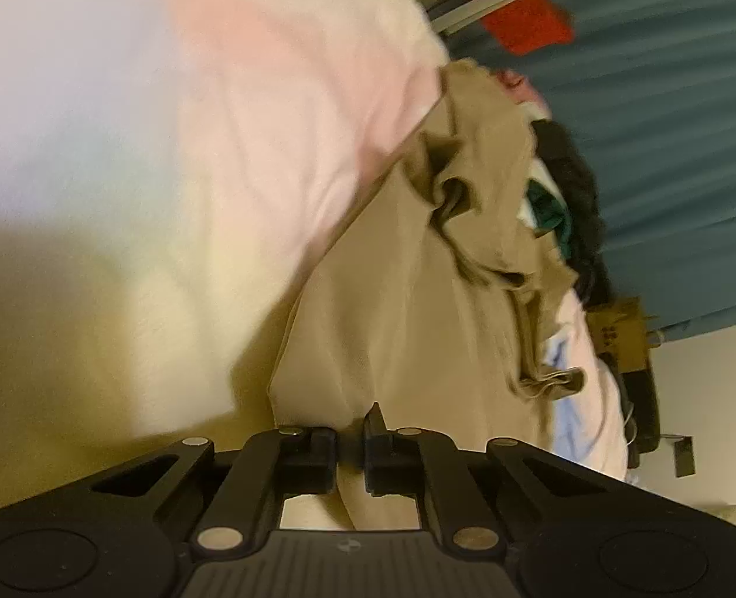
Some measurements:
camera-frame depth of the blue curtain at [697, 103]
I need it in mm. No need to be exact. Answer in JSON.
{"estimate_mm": 1084}
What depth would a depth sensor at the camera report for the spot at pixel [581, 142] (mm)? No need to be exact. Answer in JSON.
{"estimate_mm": 1356}
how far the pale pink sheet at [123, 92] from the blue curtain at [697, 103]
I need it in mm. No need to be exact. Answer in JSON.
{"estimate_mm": 1702}
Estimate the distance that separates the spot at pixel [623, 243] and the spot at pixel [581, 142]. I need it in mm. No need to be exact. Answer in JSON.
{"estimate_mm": 462}
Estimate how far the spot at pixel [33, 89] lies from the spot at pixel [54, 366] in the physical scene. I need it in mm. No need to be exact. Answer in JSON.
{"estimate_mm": 84}
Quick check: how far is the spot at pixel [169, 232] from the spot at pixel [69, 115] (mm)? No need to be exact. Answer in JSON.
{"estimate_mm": 52}
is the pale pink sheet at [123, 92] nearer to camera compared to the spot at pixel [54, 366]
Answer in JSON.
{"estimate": false}
